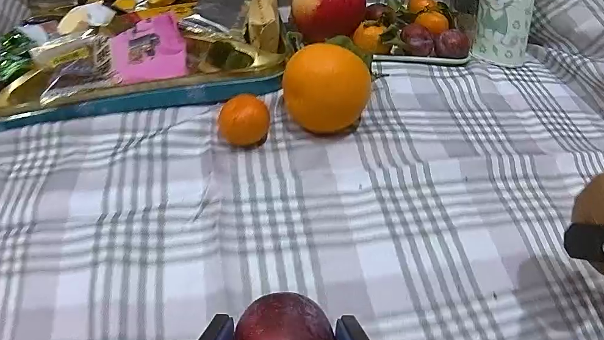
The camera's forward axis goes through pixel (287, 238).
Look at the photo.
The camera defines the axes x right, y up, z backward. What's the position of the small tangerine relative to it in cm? (-3.1, 7.4, -33.2)
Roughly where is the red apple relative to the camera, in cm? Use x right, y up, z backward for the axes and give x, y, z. (3.9, 20.2, -40.3)
